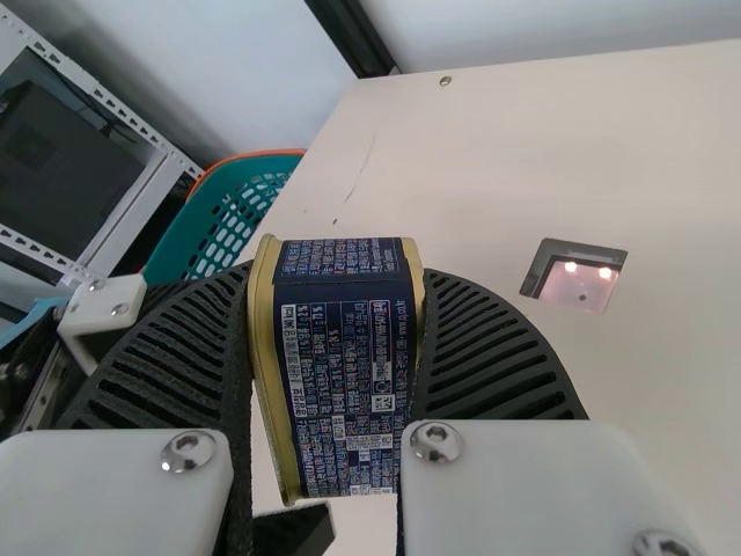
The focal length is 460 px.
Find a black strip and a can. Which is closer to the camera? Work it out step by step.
Black strip: pixel (351, 22), depth: about 56.8 cm
Can: pixel (336, 321), depth: about 11.2 cm
Compare the depths: 11.2 < 56.8
Answer: can
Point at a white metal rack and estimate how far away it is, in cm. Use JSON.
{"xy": [168, 162], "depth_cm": 119.2}
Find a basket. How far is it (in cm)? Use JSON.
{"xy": [220, 217], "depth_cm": 85.6}
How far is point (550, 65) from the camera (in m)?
0.450
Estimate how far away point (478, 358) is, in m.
0.090
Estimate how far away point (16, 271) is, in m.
1.088
